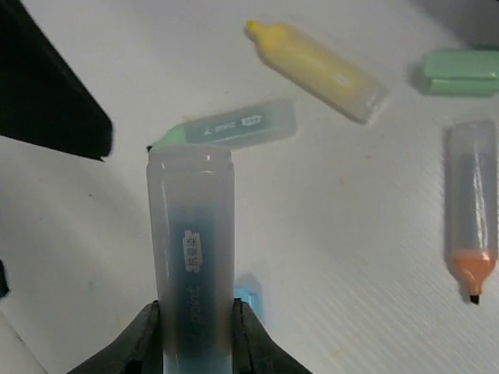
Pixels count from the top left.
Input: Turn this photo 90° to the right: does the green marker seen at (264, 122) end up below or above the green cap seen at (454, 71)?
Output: above
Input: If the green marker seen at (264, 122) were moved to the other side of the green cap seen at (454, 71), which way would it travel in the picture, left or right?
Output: right
